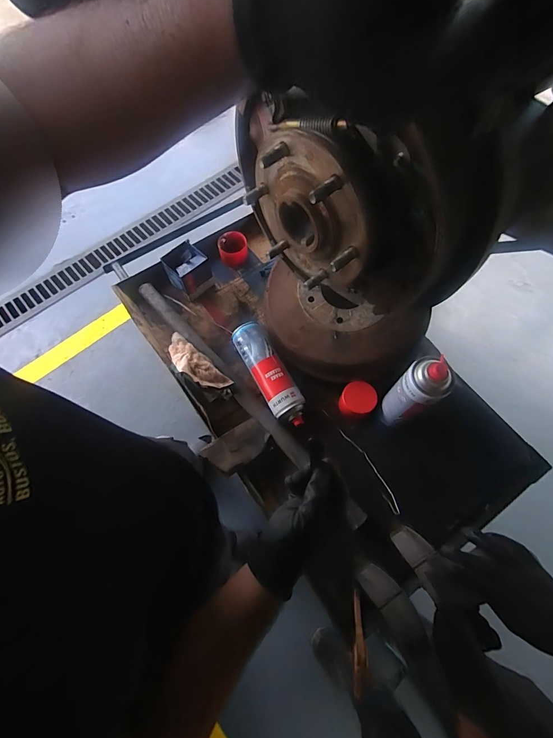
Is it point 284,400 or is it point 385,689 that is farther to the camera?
point 385,689

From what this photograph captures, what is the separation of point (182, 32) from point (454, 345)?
184.4 cm

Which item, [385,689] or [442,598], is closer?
[442,598]

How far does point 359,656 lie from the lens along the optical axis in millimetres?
457

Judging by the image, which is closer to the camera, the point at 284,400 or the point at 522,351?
the point at 284,400

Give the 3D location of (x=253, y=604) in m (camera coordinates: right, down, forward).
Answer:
(-0.027, 0.272, 0.391)

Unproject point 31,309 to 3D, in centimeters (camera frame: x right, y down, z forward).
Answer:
(-123.3, -29.9, 173.5)

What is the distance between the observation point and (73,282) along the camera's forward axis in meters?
1.79

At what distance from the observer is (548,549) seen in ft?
3.35

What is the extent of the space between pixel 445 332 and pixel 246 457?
1.54m

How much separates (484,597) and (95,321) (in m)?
1.81

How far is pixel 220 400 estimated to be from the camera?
2.235ft

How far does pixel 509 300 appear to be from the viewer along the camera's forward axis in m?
1.84

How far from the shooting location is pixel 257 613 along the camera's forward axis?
1.268 ft

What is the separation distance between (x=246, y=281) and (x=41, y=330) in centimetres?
140.2

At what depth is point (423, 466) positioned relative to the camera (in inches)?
26.98

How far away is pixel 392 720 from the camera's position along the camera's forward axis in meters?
0.89

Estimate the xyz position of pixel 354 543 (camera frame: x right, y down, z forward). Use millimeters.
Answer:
(137, 304, 595)

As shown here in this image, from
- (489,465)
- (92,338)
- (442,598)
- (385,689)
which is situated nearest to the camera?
(442,598)

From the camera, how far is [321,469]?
0.41m

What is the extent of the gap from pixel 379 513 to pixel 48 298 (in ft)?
6.16

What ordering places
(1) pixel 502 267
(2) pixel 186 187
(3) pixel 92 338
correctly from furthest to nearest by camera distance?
1. (2) pixel 186 187
2. (1) pixel 502 267
3. (3) pixel 92 338

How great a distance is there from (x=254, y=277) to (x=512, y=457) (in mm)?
631
